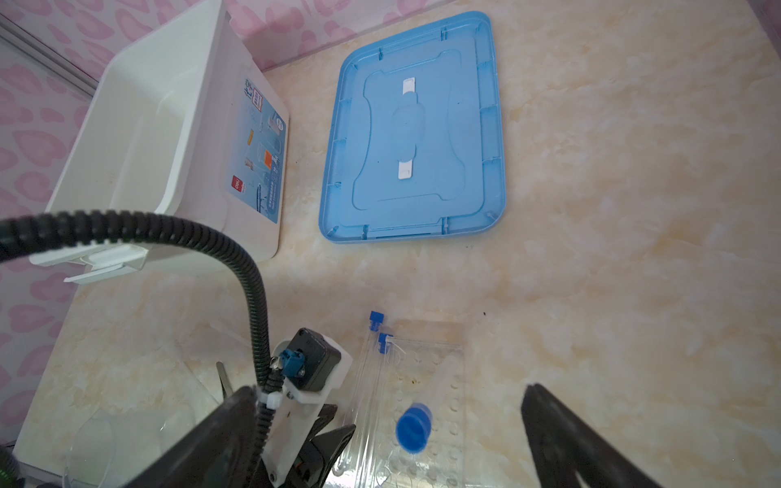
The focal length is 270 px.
Right now, the white plastic box at (180, 148) is 0.30 metres from the gripper tips.
